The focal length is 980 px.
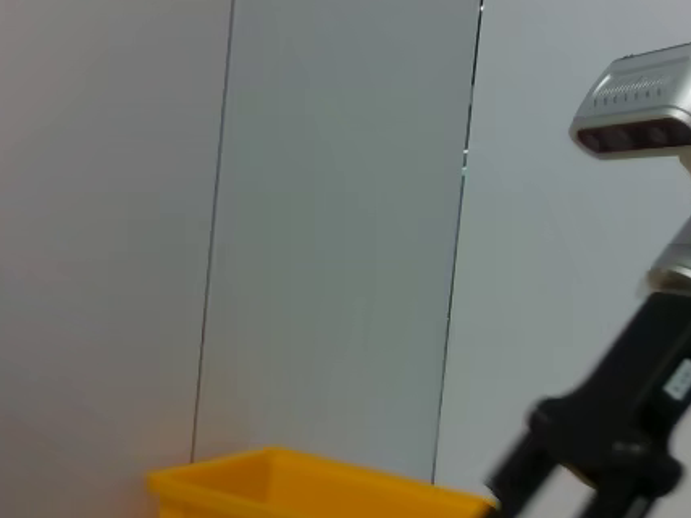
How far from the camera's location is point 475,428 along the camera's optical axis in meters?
1.016

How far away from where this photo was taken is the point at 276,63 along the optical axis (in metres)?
0.723

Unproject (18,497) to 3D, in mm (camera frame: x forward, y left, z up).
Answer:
(548, 184, -135)

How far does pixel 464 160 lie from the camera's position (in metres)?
1.023

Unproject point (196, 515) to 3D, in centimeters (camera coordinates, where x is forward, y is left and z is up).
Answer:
(60.5, 9.2, -15.9)

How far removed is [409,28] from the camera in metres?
0.894

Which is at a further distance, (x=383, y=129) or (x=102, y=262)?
(x=383, y=129)

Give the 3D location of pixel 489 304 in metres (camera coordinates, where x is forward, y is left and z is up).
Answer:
(1.011, -0.147, -0.046)

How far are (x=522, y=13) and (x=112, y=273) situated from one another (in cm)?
57.7

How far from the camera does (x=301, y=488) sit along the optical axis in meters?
0.715

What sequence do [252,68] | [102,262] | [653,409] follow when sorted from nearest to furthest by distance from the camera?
[653,409] → [102,262] → [252,68]

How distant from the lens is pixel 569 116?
3.210 ft

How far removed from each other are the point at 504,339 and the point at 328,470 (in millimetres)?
351

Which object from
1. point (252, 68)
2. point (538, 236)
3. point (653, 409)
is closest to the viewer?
point (653, 409)

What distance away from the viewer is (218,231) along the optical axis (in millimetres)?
681

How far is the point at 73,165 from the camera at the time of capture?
0.559m

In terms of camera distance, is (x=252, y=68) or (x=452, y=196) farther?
(x=452, y=196)

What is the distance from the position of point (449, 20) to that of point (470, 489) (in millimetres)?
473

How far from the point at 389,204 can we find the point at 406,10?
6.79 inches

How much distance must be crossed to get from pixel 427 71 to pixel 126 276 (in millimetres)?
431

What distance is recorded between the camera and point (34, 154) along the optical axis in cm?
53.3

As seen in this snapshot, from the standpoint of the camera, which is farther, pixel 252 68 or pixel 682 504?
pixel 682 504

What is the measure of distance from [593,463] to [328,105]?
40.9 cm
